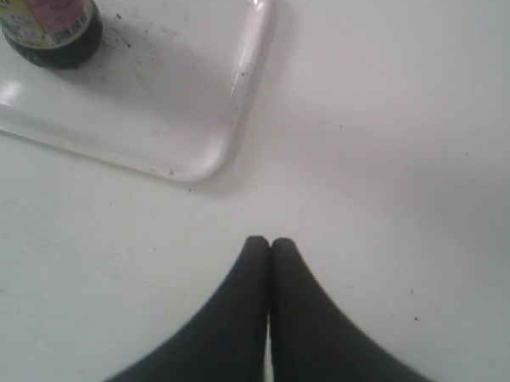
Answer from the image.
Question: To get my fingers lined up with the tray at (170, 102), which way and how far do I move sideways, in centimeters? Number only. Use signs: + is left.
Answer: 7.5

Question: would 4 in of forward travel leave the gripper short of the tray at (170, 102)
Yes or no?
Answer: yes

